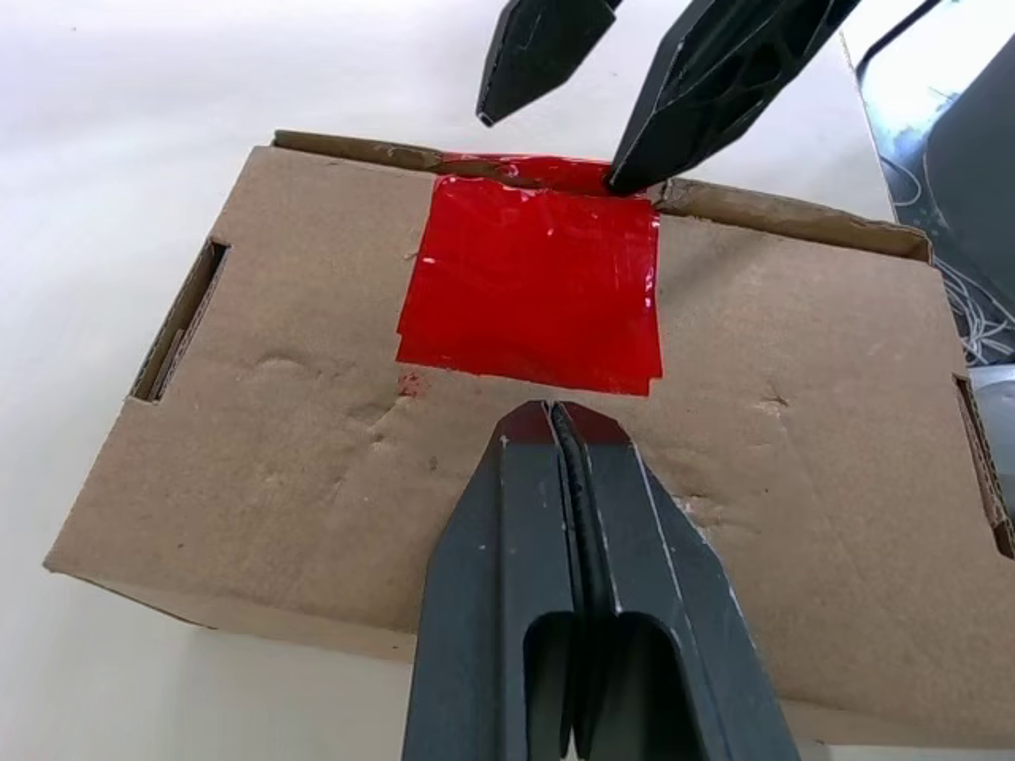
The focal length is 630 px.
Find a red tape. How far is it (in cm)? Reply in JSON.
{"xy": [533, 281], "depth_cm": 12.1}
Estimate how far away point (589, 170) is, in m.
0.135
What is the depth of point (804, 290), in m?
0.122
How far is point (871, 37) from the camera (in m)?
0.307
